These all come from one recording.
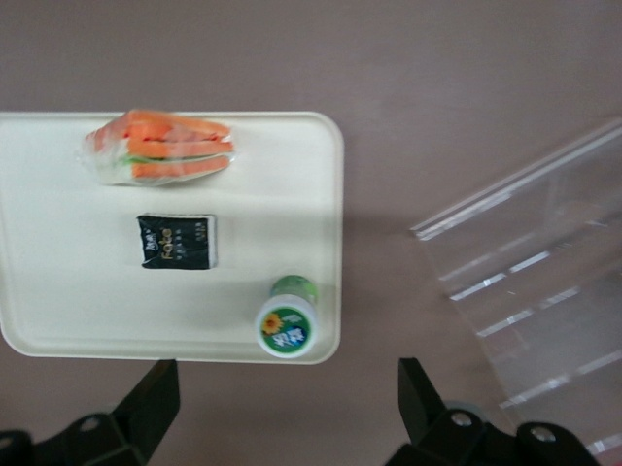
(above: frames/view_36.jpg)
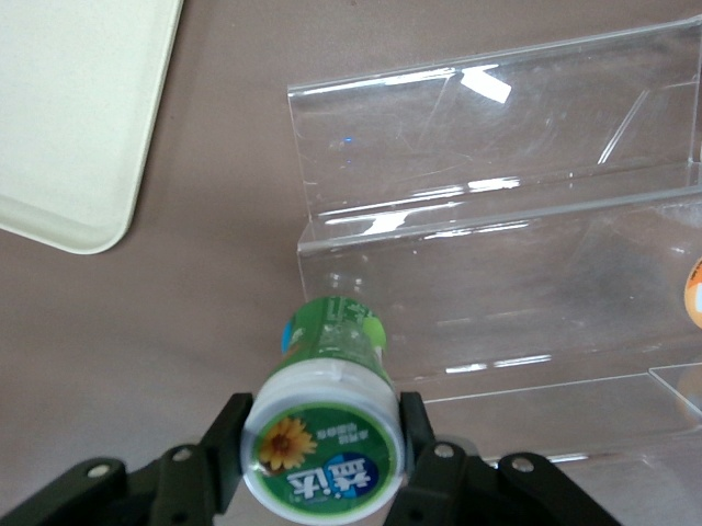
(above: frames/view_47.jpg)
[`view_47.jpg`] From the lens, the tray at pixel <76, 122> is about 26.8 cm away.
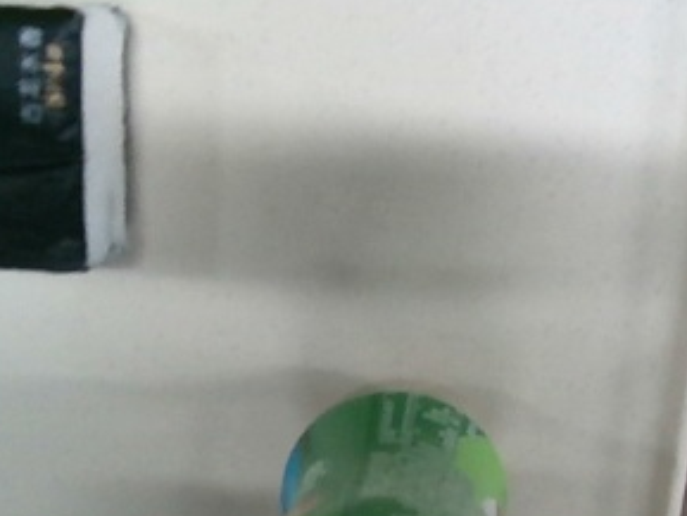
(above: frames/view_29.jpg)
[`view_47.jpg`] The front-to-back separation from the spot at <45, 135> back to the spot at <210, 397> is 5.2 cm.
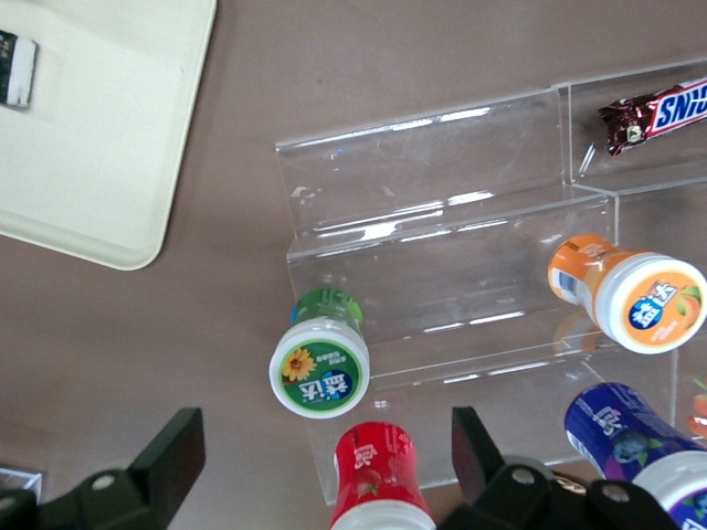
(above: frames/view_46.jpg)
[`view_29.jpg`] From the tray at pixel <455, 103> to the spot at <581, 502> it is 10.1 cm.
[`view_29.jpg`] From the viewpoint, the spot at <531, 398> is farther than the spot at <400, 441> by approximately 2.9 cm.
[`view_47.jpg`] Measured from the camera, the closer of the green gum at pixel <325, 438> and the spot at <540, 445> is the green gum at pixel <325, 438>.
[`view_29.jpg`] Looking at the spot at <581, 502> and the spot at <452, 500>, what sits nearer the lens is the spot at <452, 500>.
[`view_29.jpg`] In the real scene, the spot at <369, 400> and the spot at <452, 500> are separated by 4.6 cm, point to point.
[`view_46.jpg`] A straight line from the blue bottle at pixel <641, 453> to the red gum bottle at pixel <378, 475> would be 12.9 cm long.
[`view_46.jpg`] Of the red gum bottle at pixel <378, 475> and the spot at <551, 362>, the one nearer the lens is the red gum bottle at pixel <378, 475>.
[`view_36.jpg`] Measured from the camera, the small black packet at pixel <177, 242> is 36.9 cm away.
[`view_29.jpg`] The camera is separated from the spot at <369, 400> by 20.4 cm.
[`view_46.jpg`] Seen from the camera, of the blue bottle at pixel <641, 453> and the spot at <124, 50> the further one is the spot at <124, 50>.
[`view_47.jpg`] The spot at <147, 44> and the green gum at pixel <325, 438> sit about 25.5 cm from each other.
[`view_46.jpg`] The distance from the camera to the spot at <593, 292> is 24.4 cm.
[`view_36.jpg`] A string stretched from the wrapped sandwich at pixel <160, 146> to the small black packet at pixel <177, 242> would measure 10.6 cm.
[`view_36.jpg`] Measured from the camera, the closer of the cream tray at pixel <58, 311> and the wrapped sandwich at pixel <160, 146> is the wrapped sandwich.
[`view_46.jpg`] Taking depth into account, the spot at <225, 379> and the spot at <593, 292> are 33.4 cm apart.
